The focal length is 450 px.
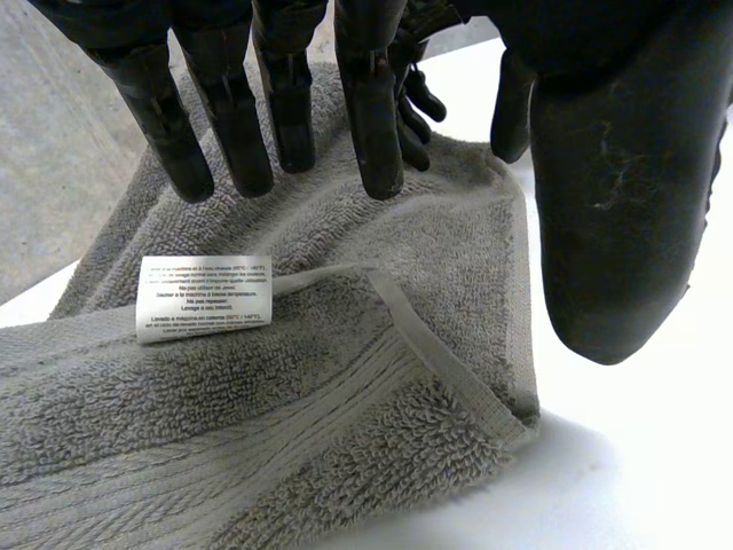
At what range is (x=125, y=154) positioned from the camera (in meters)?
0.63

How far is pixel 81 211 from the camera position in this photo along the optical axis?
603mm

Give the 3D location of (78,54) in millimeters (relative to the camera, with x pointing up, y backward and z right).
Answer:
(292, -579, -376)

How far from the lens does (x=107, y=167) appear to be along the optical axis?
0.62 m

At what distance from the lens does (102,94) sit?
1.970ft

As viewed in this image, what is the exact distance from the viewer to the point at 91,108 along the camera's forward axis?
1.948ft

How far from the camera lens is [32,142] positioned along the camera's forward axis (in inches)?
21.98

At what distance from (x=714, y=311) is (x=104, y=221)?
683mm

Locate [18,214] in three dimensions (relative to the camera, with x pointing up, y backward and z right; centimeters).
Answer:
(8.0, -55.8, -43.7)

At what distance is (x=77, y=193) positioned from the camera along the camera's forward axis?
59.6cm

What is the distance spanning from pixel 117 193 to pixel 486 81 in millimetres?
582

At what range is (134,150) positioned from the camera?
63.6cm

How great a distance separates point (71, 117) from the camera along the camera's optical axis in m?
0.58

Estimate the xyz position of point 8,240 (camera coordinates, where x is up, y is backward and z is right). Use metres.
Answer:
(0.048, -0.555, -0.447)
